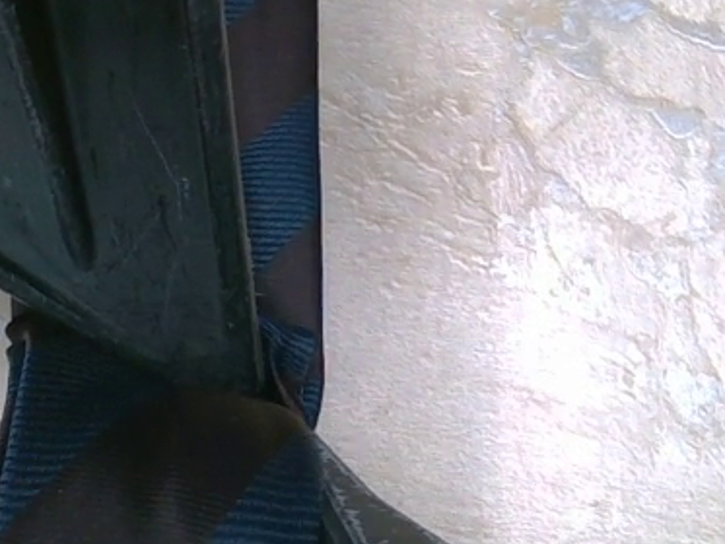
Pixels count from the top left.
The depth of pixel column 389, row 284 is 16.5 centimetres.
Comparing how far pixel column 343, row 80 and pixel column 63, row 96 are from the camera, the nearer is pixel column 63, row 96.
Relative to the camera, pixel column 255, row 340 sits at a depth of 12.1 centimetres.
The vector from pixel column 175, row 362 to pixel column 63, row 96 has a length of 4.2 centimetres.
